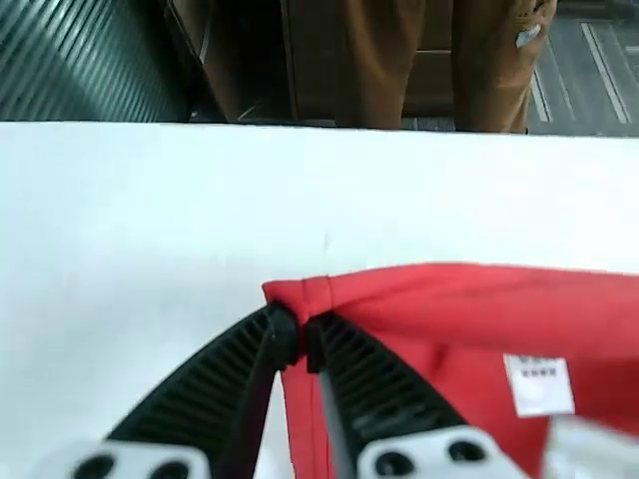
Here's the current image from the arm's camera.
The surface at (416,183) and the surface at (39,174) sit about 13.2 inches from each other.
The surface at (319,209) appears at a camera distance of 15.1 inches.
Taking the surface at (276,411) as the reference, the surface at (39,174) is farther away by 4.2 inches.
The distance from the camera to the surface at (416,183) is 15.7 inches.
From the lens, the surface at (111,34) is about 41.2 inches away.
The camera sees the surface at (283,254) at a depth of 14.2 inches.
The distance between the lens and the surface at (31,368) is 12.3 inches.
